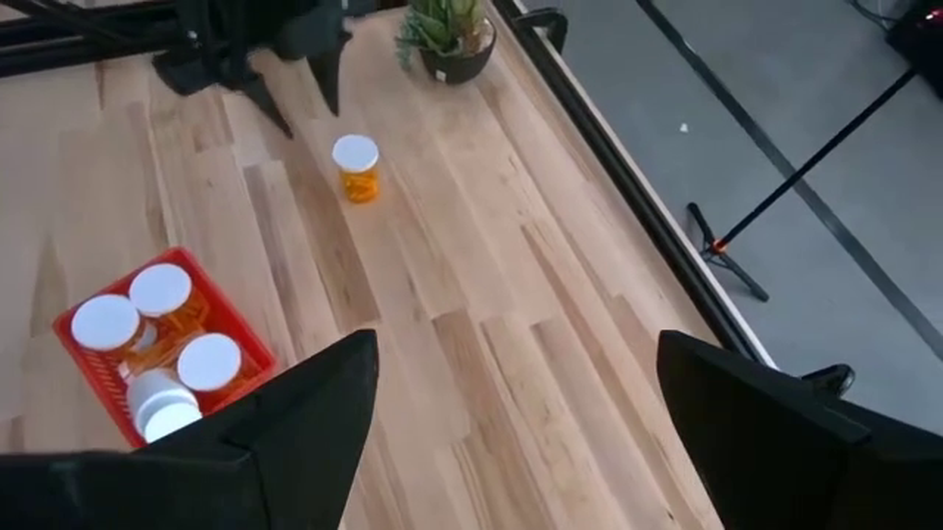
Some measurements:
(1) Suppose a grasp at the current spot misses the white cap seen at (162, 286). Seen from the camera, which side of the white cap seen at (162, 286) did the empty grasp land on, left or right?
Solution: right
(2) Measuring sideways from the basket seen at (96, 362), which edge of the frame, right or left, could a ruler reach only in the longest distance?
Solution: right
